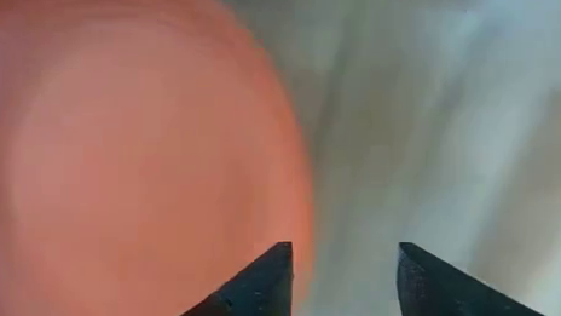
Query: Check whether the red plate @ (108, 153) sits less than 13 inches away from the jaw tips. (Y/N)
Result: Y
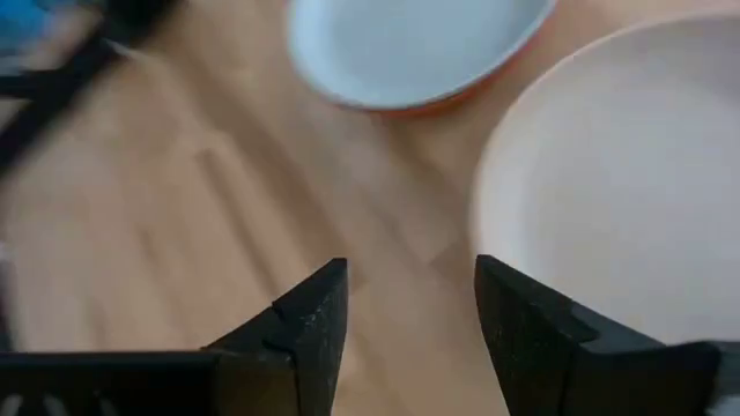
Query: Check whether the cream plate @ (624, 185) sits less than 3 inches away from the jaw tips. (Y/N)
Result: N
